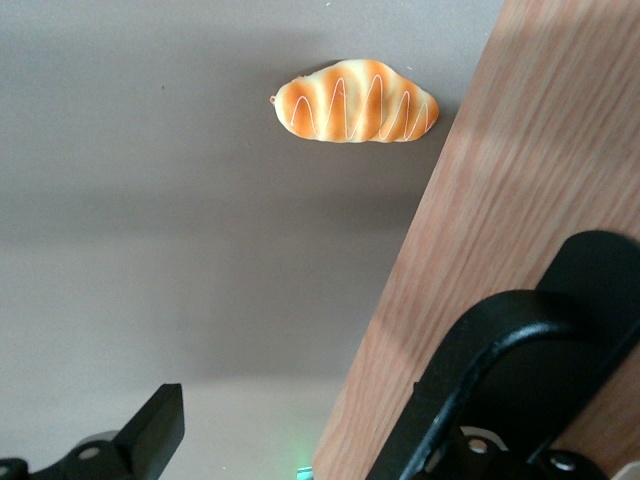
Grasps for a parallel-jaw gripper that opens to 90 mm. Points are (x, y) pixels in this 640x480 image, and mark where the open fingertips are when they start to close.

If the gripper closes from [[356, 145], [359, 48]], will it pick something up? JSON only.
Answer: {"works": true}

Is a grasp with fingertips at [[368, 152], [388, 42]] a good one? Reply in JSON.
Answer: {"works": true}

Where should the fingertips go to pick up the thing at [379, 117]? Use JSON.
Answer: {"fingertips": [[352, 149], [363, 43]]}

